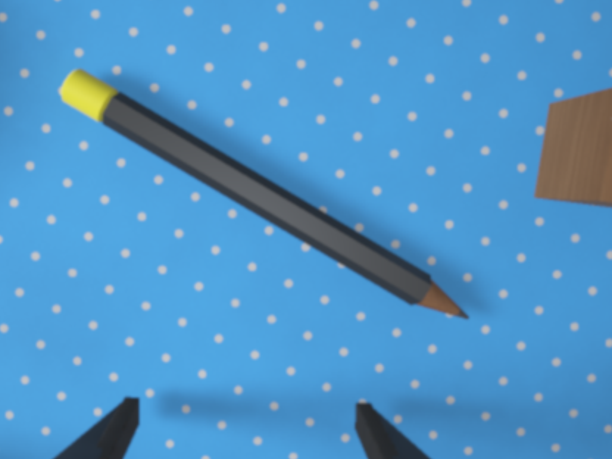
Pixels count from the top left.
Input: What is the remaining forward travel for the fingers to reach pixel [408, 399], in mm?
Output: 8
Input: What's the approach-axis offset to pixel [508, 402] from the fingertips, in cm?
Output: 0.9
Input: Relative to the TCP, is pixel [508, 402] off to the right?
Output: yep
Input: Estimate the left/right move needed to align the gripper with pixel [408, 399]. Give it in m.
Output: 0.051 to the right
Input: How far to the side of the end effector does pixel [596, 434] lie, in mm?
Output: 111 to the right
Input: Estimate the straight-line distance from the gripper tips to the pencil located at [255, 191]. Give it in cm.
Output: 6.7
